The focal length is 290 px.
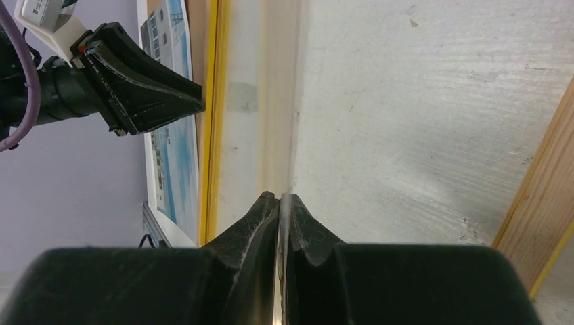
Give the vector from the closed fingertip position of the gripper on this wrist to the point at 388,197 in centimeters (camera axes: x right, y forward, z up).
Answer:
(6.7, 3.0, -0.3)

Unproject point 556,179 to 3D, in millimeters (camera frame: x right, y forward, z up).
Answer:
(108, 115, -7)

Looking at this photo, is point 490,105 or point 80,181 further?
point 80,181

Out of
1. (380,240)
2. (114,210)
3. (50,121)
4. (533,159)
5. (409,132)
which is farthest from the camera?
(114,210)

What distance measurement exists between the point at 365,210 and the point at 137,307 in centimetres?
18.1

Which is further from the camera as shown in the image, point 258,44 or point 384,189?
point 258,44

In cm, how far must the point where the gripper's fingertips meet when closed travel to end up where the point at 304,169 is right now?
9.6

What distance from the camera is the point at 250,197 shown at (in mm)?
324

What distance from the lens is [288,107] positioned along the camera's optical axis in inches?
9.83

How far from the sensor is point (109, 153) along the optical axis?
743 millimetres

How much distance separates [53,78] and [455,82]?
0.36 metres

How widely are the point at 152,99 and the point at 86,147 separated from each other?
0.52 meters

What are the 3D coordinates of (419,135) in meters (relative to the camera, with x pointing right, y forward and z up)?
(0.073, 0.160, 0.015)

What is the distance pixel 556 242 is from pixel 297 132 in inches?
6.72

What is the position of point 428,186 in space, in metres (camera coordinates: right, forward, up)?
(0.078, 0.159, -0.013)

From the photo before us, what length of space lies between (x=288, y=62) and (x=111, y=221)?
77.0 centimetres

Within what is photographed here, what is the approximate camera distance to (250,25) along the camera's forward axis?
0.28m

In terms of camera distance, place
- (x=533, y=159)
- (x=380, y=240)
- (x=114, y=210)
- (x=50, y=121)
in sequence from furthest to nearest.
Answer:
1. (x=114, y=210)
2. (x=50, y=121)
3. (x=380, y=240)
4. (x=533, y=159)

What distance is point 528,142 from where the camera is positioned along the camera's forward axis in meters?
0.12

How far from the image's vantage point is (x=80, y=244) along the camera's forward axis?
765 millimetres

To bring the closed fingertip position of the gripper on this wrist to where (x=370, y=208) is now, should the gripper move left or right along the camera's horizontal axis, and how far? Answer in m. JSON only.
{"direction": "right", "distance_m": 0.059}

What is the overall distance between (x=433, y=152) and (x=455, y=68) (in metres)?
0.04

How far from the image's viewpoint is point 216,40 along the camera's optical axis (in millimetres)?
329

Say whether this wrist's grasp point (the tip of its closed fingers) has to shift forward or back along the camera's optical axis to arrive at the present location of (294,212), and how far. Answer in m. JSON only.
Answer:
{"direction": "back", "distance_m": 0.038}

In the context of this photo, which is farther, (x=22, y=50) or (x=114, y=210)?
(x=114, y=210)

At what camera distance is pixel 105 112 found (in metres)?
0.31

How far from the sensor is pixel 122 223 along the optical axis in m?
0.82
